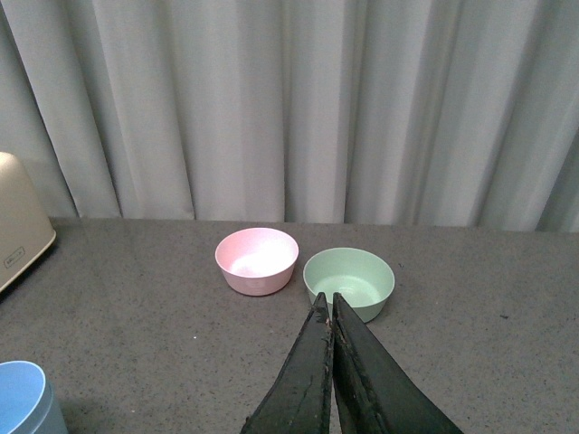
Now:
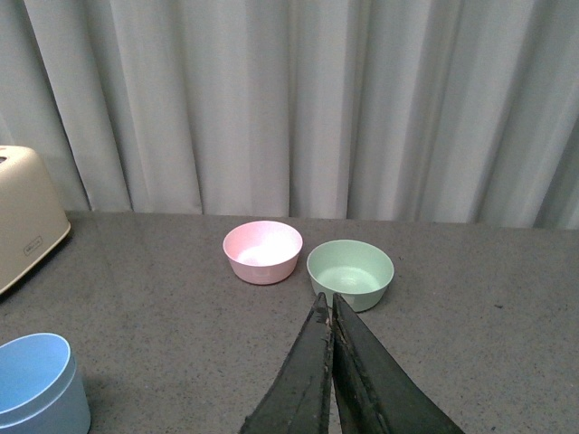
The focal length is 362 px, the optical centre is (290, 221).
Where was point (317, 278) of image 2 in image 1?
[314, 288]
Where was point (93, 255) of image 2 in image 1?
[79, 265]
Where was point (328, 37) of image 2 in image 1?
[324, 35]
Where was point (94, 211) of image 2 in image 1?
[81, 217]
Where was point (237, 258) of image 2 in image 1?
[230, 268]
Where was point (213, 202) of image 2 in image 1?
[206, 207]
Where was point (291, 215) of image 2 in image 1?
[287, 220]
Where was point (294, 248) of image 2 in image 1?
[290, 257]
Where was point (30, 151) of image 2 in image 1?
[9, 156]
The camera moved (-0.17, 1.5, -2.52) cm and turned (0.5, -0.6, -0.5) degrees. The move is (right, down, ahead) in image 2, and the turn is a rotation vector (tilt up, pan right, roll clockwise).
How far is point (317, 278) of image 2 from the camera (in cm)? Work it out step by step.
Same point in image 1: (314, 288)
Lens distortion: small
Corrected for the turn = (314, 288) rotated by (-0.5, 0.6, 0.5) degrees = (317, 292)
Shift in y = 292 − 278 = 14 px
Pixels from centre = 292 − 221 = 71 px
Depth = (focal length × move down − pixels from centre × move ahead) / shift = (362 × 1.5 − 71 × (-2.52)) / 14 = (543 − (-178.92)) / 14 = 721.92 / 14 = 51.6 cm
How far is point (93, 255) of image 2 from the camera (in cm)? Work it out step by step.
Same point in image 1: (79, 265)
Lens distortion: small
Corrected for the turn = (79, 265) rotated by (-0.5, 0.6, 0.5) degrees = (83, 266)
Shift in y = 266 − 255 = 11 px
Pixels from centre = 266 − 221 = 45 px
Depth = (focal length × move down − pixels from centre × move ahead) / shift = (362 × 1.5 − 45 × (-2.52)) / 11 = (543 − (-113.4)) / 11 = 656.4 / 11 = 59.7 cm
